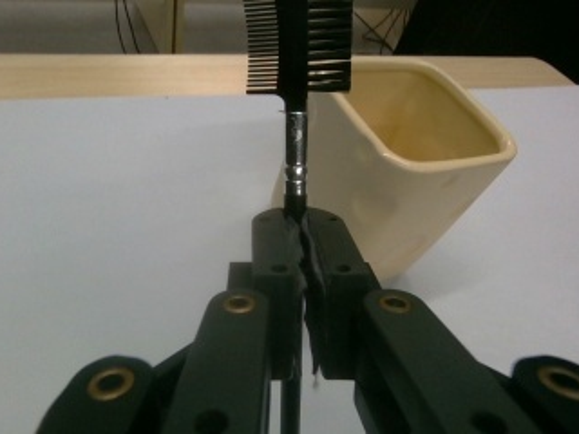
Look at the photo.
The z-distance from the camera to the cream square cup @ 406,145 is 0.246 m.
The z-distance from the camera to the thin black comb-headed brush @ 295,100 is 0.084 m.
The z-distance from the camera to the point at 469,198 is 0.197 m.
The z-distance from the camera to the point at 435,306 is 0.256 m.
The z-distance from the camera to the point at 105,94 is 0.332 m.
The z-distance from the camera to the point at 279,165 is 0.299 m.
